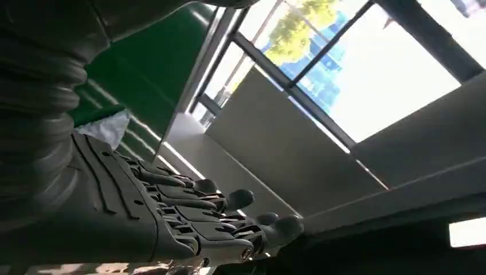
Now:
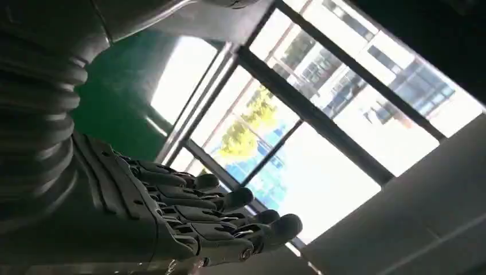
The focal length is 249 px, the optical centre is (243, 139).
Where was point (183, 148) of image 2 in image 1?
[231, 43]
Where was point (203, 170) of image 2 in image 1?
[253, 69]
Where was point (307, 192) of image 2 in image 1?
[366, 94]
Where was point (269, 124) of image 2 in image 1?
[329, 12]
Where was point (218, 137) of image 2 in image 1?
[266, 34]
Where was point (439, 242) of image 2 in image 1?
out of view
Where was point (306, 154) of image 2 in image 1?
[372, 49]
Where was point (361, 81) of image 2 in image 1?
out of view
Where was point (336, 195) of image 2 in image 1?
[401, 97]
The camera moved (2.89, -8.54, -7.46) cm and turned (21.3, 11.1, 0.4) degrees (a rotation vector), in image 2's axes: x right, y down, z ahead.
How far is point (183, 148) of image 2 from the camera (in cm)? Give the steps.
Same point in image 1: (231, 43)
Lens distortion: small
Corrected for the turn = (231, 43) rotated by (-21.3, -11.1, -0.4) degrees = (183, 139)
Shift in y = 139 - 148 = -9 px, too small to triangulate
Depth by eye: about 322.2 cm
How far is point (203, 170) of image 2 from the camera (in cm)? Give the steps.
Same point in image 1: (253, 69)
Lens distortion: small
Corrected for the turn = (253, 69) rotated by (-21.3, -11.1, -0.4) degrees = (204, 164)
Shift in y = 164 - 170 = -6 px, too small to triangulate
Depth by eye: about 320.3 cm
